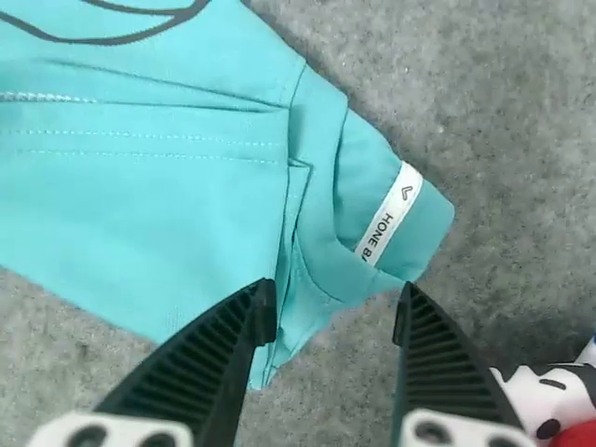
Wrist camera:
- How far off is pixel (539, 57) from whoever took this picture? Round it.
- ~18 centimeters
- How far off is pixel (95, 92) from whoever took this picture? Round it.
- ~16 centimeters
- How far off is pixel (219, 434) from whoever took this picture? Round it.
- ~8 centimeters
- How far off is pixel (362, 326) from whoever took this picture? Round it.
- ~19 centimeters
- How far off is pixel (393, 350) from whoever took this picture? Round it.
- ~19 centimeters
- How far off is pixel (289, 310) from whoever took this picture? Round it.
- ~17 centimeters
